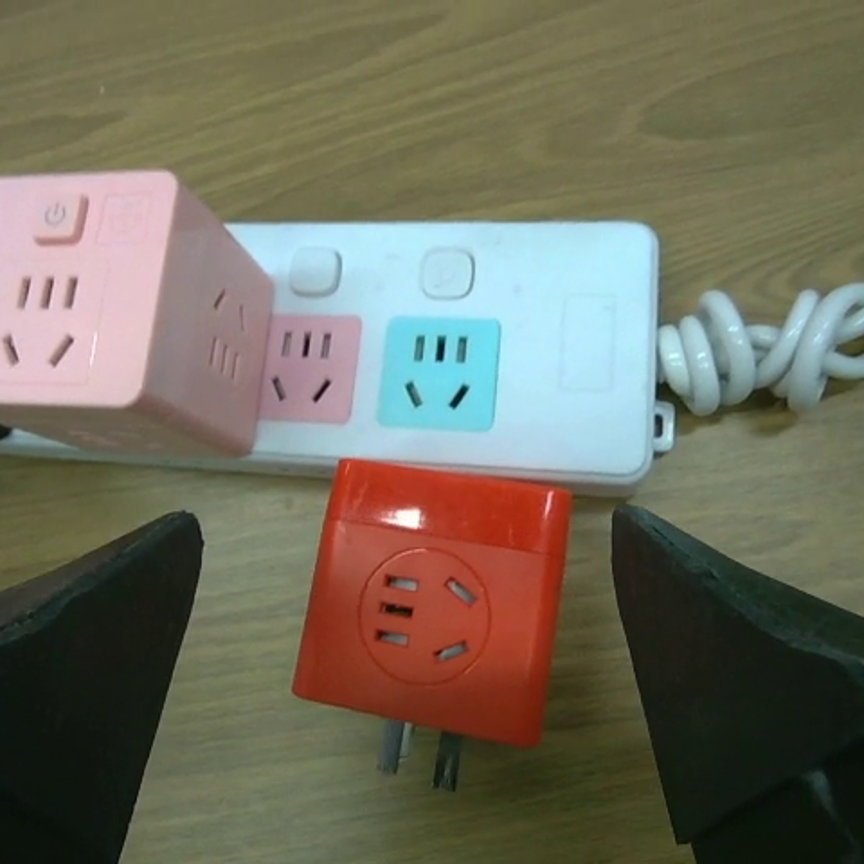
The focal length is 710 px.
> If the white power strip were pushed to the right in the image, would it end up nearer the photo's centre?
no
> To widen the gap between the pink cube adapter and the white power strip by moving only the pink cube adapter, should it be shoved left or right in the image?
left
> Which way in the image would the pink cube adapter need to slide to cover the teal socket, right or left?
right
